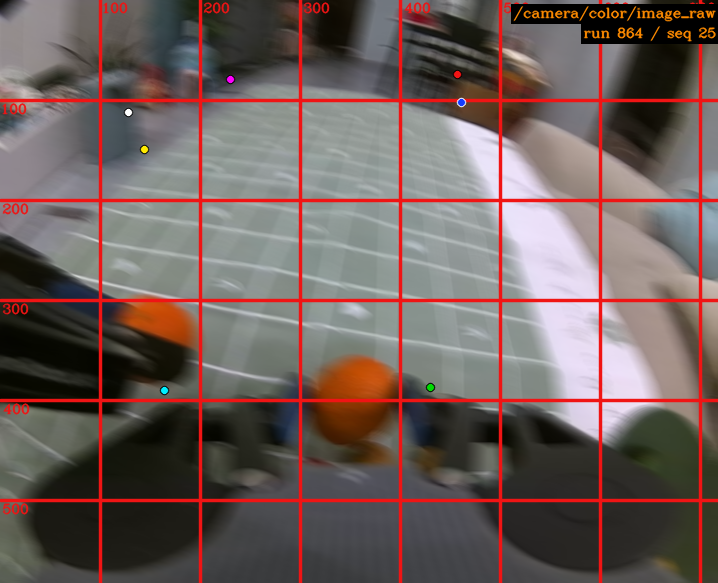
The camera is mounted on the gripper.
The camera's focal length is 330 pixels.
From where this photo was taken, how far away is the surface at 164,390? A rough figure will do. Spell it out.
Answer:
Eighteen centimetres.
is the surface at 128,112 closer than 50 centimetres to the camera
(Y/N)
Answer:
N.
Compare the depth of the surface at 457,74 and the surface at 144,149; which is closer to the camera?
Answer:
The surface at 144,149.
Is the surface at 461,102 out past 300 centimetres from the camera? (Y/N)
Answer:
N.
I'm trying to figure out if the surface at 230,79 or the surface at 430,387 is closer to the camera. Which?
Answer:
The surface at 430,387.
